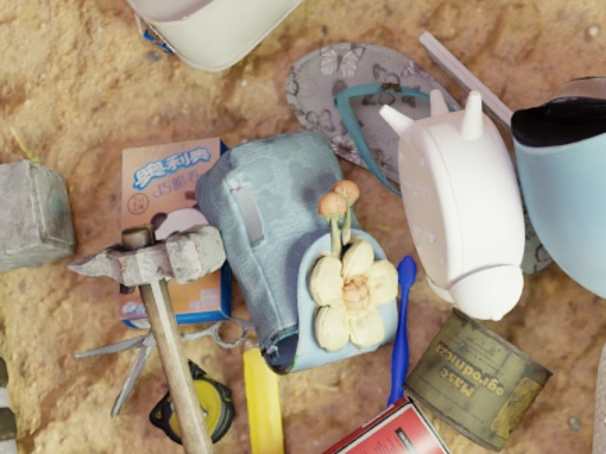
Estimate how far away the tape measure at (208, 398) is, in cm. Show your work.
Edges: (221, 382), (173, 442)
Physical span ≈ 6.2 cm
Span in the image = sqrt((221 - 173)^2 + (442 - 382)^2) = 77 px
Focal length ≈ 1280 px
Depth = focal length * physical span / span in the image = 1280 * 6.2 / 77 = 103.1 cm
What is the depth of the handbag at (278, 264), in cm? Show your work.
Edges: (252, 140), (341, 360)
Physical span ≈ 18.3 cm
Span in the image = sqrt((341 - 252)^2 + (360 - 140)^2) = 237 px
Depth = focal length * physical span / span in the image = 1280 * 18.3 / 237 = 98.8 cm
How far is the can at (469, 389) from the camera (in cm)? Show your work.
Edges: (427, 346), (525, 414)
Physical span ≈ 9.0 cm
Span in the image = sqrt((525 - 427)^2 + (414 - 346)^2) = 119 px
Depth = focal length * physical span / span in the image = 1280 * 9.0 / 119 = 96.8 cm
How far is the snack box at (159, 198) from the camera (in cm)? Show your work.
Edges: (170, 142), (179, 324)
Physical span ≈ 15.0 cm
Span in the image = sqrt((179 - 170)^2 + (324 - 142)^2) = 182 px
Depth = focal length * physical span / span in the image = 1280 * 15.0 / 182 = 105.5 cm
